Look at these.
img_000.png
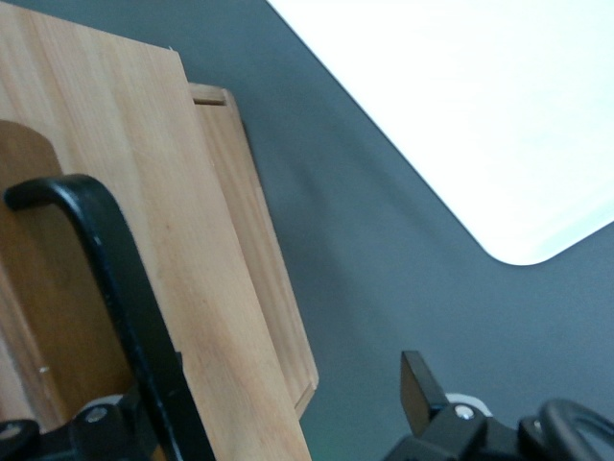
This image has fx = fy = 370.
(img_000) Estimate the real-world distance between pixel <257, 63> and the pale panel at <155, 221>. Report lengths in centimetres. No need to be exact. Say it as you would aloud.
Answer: twenty-five centimetres
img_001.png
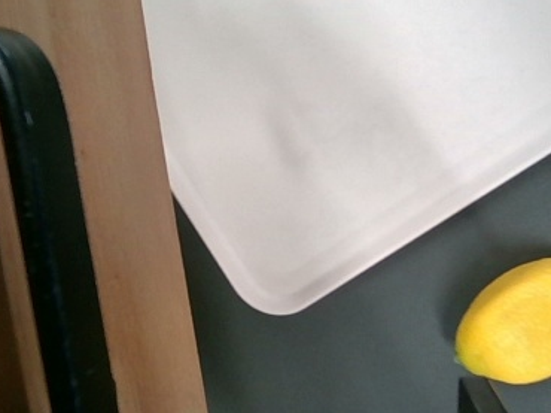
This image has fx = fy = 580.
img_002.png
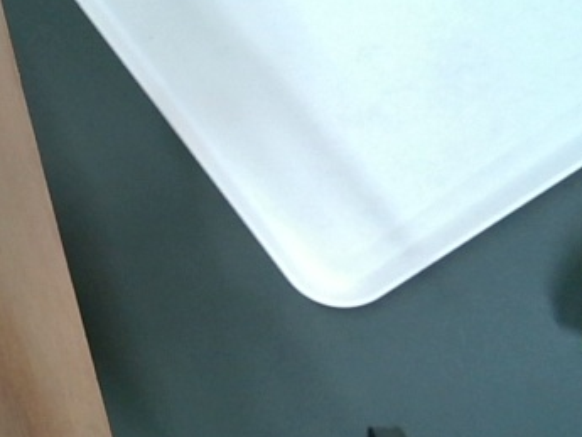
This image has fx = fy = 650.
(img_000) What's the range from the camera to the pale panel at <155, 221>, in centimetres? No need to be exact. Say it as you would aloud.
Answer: seventeen centimetres
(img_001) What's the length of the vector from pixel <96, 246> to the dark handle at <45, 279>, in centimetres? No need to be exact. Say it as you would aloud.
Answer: six centimetres
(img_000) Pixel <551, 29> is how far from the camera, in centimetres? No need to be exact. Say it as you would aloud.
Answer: twenty-seven centimetres
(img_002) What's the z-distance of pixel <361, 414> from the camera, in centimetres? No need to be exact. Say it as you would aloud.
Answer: thirty-eight centimetres
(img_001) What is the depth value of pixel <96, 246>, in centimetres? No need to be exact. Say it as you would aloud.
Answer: eighteen centimetres
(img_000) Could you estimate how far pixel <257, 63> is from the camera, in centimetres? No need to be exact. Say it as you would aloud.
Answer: thirty-six centimetres
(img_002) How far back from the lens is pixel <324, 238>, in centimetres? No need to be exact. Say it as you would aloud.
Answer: thirty-six centimetres
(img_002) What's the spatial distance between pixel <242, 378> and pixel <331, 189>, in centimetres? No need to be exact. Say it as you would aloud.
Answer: thirteen centimetres
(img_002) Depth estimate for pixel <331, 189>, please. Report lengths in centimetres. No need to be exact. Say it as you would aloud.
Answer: thirty-six centimetres
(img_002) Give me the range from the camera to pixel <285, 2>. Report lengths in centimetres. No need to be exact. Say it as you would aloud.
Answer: thirty-four centimetres
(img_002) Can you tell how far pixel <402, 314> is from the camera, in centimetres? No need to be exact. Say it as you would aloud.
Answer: thirty-six centimetres
